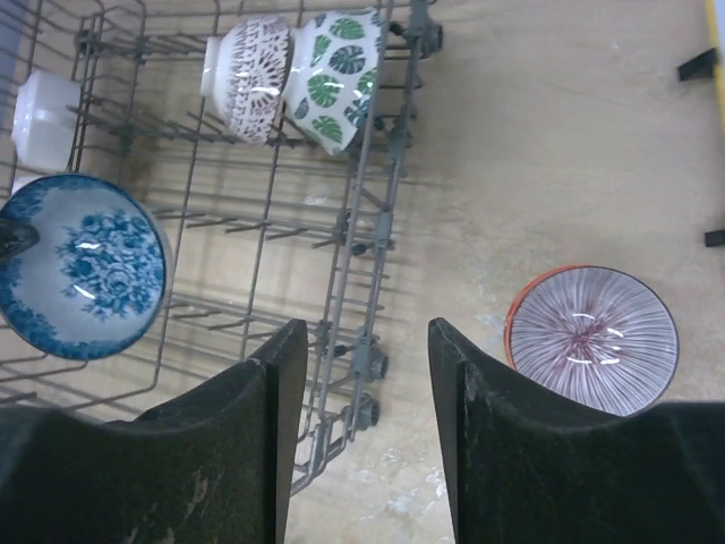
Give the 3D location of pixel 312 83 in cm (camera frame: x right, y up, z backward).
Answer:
(-4.4, 14.7, -33.5)

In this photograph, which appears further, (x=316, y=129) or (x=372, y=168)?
(x=372, y=168)

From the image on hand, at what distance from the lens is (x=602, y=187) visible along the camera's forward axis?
1.323 feet

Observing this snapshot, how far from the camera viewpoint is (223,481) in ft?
0.23

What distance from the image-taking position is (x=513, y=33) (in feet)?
1.43

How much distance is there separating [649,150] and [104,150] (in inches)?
25.32

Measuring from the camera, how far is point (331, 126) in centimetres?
35.3

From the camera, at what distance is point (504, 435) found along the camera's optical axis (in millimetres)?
68

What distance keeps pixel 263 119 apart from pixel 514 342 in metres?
0.27

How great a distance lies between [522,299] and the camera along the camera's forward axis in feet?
1.11

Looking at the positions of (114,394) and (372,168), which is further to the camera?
(114,394)

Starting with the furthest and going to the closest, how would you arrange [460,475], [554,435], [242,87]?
1. [242,87]
2. [460,475]
3. [554,435]

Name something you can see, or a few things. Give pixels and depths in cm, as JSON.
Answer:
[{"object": "table", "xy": [453, 272], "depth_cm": 44.1}]

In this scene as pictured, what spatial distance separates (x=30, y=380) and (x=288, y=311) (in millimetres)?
418

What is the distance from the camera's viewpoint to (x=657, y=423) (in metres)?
0.04

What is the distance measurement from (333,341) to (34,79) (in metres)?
0.45

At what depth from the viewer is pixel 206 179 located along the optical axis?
542mm

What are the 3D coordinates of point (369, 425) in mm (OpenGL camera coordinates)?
(0, -144, -433)
